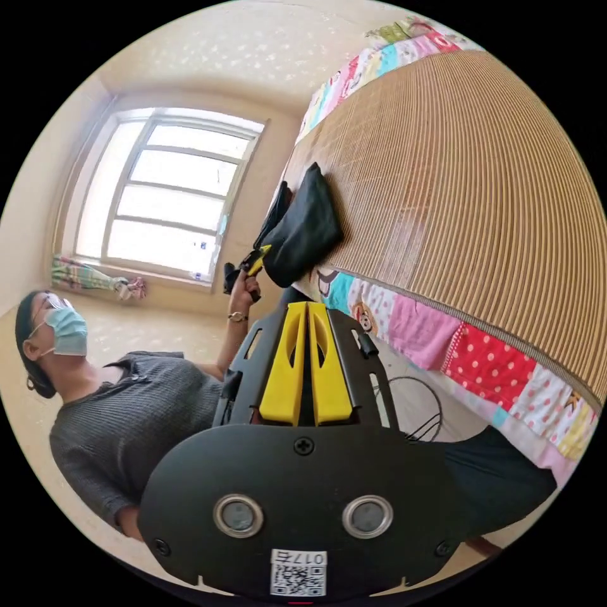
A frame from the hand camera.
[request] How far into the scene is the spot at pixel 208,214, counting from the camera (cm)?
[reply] 151.1
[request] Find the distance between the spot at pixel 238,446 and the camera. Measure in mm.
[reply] 42
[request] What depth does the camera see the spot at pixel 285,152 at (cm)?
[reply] 132.2
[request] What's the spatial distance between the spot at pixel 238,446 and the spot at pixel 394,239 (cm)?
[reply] 30.5
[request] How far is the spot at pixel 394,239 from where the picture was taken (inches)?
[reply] 9.8
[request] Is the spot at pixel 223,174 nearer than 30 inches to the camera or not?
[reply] Nope.
